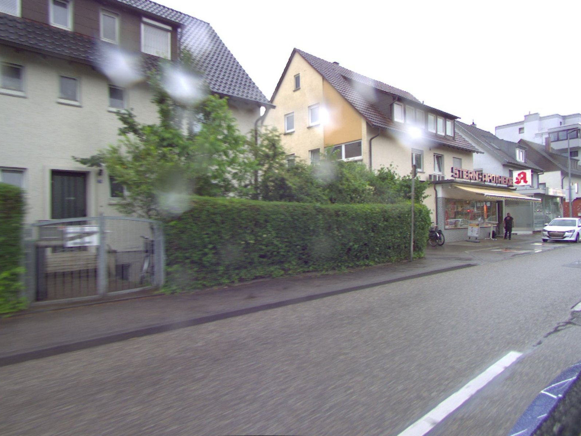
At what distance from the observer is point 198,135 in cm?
804

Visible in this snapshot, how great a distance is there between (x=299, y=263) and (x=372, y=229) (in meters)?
2.66

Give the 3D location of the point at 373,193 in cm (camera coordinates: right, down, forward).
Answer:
(315, -91, 1397)

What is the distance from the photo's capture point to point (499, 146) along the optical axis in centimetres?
3421

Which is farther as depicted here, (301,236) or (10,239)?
(301,236)

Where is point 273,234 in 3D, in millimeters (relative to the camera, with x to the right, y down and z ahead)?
(-374, 349, 8004)

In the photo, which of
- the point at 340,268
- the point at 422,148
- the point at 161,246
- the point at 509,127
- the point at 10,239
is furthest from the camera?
the point at 509,127

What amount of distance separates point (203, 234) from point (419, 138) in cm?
1928

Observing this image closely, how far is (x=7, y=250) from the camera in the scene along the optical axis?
473 cm

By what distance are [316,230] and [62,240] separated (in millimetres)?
5467

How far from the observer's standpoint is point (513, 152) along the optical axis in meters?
35.4

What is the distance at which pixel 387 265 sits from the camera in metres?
10.8

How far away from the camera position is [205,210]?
6.68 metres

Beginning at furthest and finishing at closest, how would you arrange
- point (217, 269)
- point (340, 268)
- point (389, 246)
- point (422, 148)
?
point (422, 148), point (389, 246), point (340, 268), point (217, 269)

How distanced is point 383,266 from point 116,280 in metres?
8.03

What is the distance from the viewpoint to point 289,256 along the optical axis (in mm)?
8459

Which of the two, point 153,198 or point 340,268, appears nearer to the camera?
point 153,198

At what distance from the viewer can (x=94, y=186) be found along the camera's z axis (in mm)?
10101

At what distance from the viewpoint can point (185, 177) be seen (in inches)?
285

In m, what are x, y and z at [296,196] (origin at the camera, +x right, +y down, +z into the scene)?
(0.15, -0.53, 9.42)

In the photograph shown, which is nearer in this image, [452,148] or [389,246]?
[389,246]

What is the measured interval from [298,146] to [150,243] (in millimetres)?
17497

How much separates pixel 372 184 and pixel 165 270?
9.14 metres
